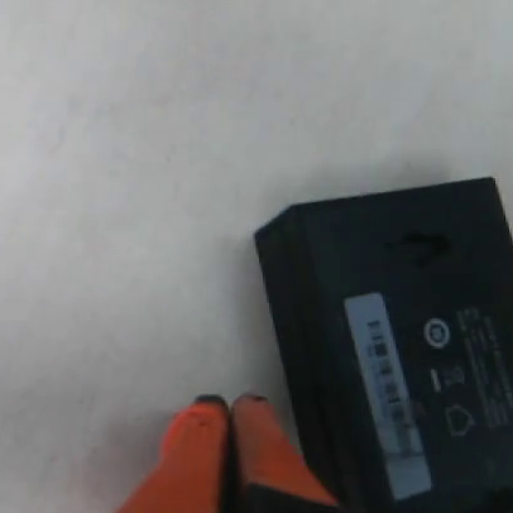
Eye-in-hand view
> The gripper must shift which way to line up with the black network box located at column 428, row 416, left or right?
right
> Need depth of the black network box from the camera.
about 126 millimetres
